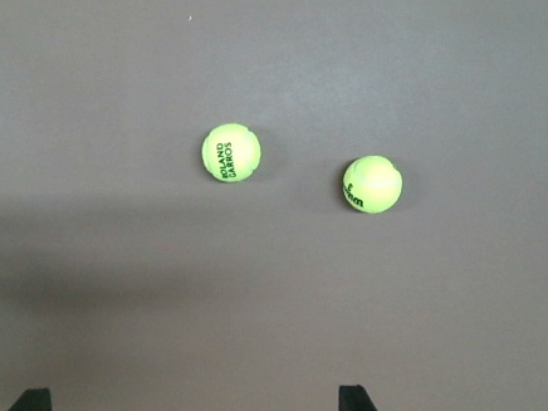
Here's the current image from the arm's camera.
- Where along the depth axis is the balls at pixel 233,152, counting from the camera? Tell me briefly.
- Approximately 548 mm.
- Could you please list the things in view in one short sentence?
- Two yellow-green tennis balls lie on a plain grey surface, with two dark gripper tips at the bottom edge.
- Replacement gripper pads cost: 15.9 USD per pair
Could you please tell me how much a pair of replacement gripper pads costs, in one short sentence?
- A pair of replacement gripper pads costs 15.9 USD.
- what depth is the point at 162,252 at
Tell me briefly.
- The camera is 619 mm from the point at 162,252.
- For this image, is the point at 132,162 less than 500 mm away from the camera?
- No.
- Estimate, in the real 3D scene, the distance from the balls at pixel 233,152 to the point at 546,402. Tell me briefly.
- Approximately 545 mm.
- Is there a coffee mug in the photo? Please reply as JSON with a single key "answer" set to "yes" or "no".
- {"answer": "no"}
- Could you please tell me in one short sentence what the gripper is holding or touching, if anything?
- The gripper isn't holding or touching anything.
